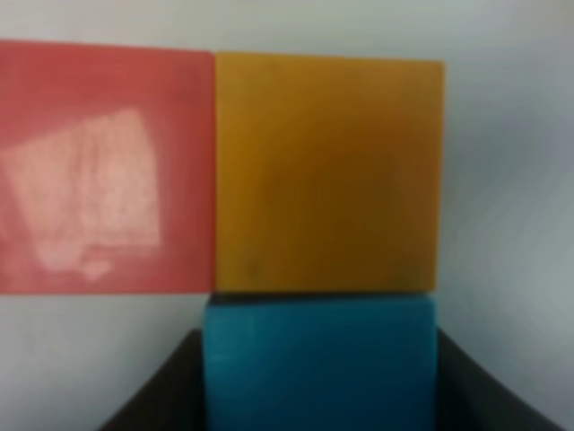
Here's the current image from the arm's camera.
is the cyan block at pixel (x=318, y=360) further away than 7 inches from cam no
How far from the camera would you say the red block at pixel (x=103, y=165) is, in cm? 9.6 centimetres
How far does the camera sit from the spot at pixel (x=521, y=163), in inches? 5.6 inches
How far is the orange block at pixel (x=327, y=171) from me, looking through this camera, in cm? 9.7 centimetres
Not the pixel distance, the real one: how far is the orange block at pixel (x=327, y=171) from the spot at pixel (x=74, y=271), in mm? 49 millimetres
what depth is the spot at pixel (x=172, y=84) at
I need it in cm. 9.5 centimetres
